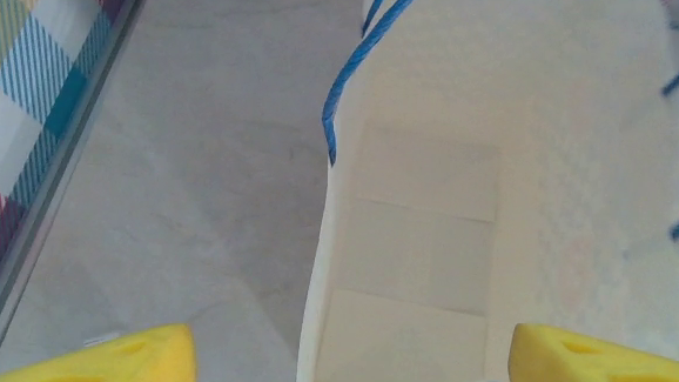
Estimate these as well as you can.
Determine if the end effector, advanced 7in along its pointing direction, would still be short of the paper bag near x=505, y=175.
yep

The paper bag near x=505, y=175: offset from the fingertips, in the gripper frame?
Shift 0.170m right, 0.148m down and 0.381m forward.

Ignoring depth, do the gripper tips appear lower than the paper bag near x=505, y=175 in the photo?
Yep.

